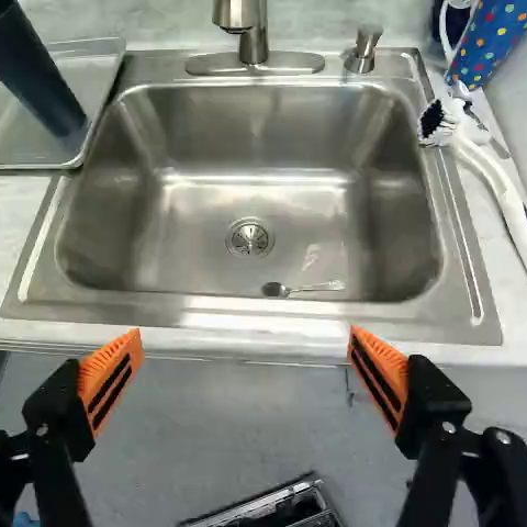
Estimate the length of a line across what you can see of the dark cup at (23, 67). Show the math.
True size ≈ 7.7 cm
Endpoints: (5, 85), (45, 47)
Size in pixels = √((45 − 5)² + (85 − 47)²) = 55 px
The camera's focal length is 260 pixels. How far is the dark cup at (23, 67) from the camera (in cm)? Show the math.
Distance = focal length × true size ÷ size in pixels = 260 × 7.7 ÷ 55 = 36.4 cm
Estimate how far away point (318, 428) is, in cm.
104.9
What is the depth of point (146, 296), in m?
0.346
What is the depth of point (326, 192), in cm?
62.8
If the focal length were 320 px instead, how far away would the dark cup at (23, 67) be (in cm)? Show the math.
Distance = focal length × true size ÷ size in pixels = 320 × 7.7 ÷ 55 = 44.8 cm
